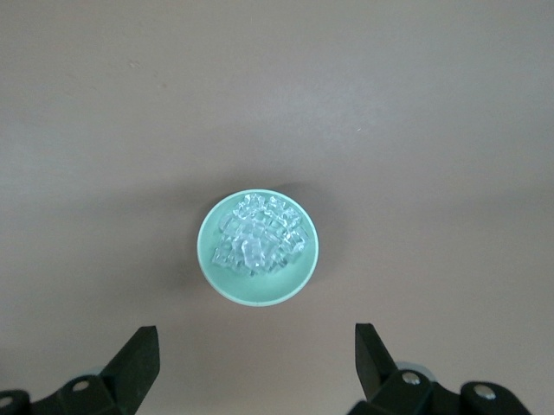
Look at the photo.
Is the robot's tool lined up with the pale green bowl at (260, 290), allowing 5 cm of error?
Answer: no
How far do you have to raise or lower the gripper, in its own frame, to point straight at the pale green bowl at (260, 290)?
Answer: down: 6.2 cm
